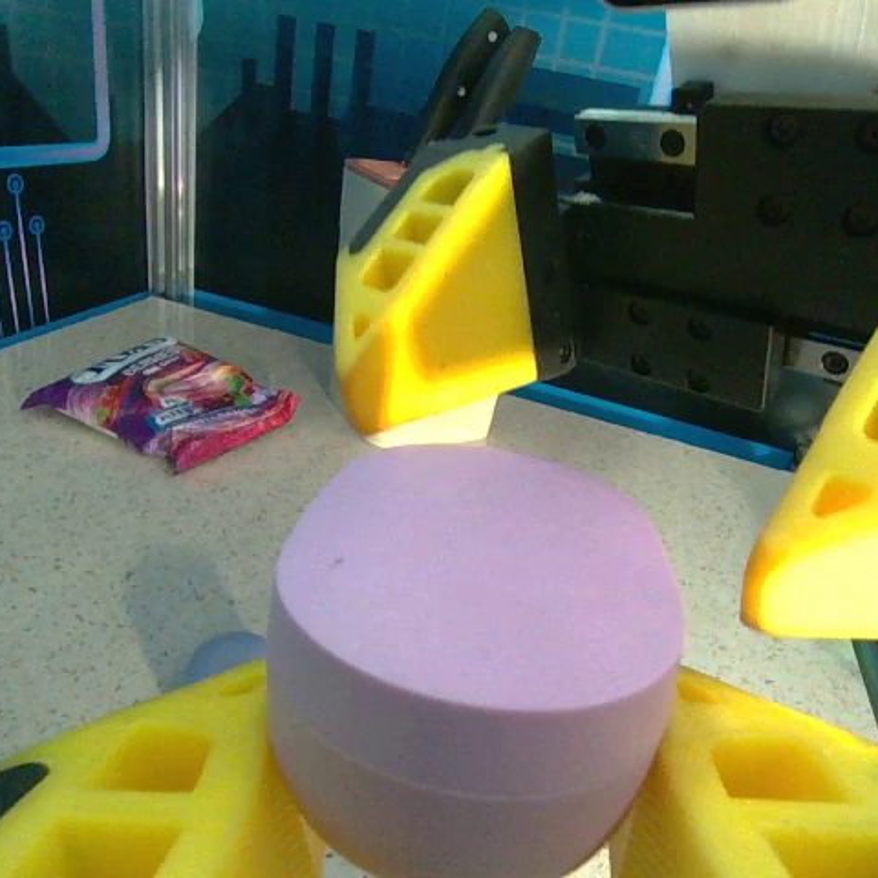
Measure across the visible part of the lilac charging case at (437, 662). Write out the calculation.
True span ≈ 3.7 cm
Edges: (269, 662), (677, 662)
Span in the image = 677 - 269 = 408 px
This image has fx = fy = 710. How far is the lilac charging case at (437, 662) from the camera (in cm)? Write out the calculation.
Distance = focal length × true span / span in the image = 710 × 3.7 / 408 = 6.4 cm
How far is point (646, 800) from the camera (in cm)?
7.0
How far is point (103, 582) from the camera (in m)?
0.389
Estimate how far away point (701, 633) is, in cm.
43.4
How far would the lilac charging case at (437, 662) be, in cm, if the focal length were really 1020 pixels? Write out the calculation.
Distance = focal length × true span / span in the image = 1020 × 3.7 / 408 = 9.2 cm
